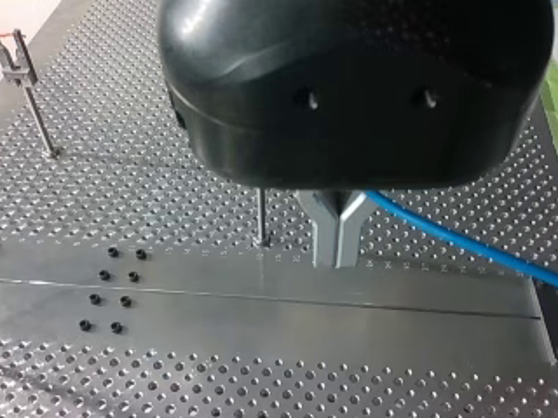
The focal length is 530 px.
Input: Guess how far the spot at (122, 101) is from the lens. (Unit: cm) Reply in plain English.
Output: The camera sees the spot at (122, 101) at a depth of 77 centimetres.
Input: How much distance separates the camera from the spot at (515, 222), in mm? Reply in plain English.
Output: The camera is separated from the spot at (515, 222) by 616 millimetres.
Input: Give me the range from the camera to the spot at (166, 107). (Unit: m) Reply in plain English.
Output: In this image, the depth of the spot at (166, 107) is roughly 0.76 metres.
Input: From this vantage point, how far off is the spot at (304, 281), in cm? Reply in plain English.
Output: Relative to the camera, the spot at (304, 281) sits at a depth of 55 centimetres.
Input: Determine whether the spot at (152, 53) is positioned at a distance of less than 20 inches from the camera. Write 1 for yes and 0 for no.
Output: 0
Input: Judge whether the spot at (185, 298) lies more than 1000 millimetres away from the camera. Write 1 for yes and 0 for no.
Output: 0
